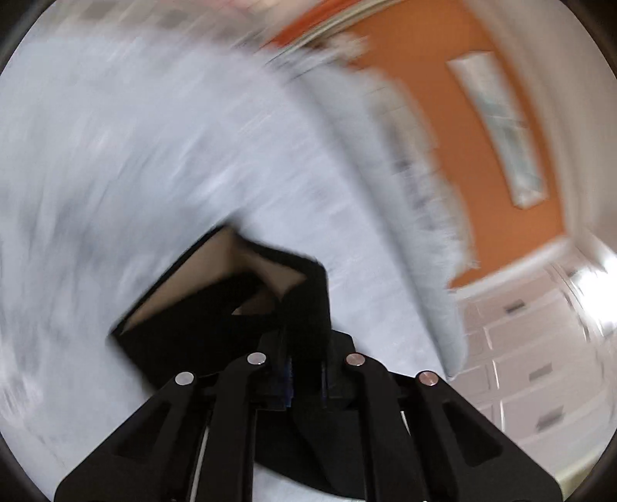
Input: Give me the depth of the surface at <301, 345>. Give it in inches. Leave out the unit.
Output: 3.6
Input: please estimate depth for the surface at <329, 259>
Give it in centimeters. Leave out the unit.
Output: 37.6
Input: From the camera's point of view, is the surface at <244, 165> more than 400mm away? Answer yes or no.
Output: No
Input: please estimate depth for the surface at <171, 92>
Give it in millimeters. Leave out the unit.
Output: 206
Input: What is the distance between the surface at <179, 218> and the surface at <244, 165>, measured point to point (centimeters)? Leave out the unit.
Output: 13.3
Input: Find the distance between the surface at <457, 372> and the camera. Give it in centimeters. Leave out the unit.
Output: 100.2
